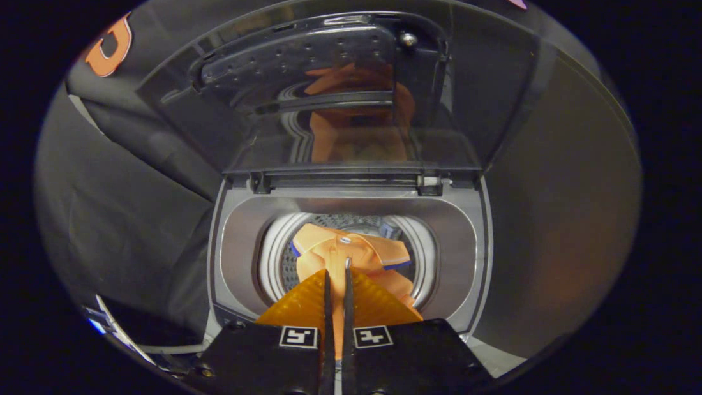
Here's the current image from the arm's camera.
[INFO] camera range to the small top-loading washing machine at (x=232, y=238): 26.7 cm
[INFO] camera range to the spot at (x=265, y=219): 32.0 cm
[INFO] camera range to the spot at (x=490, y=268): 17.6 cm
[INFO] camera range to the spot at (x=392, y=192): 23.4 cm
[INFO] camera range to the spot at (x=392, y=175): 23.0 cm
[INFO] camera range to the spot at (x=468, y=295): 17.7 cm
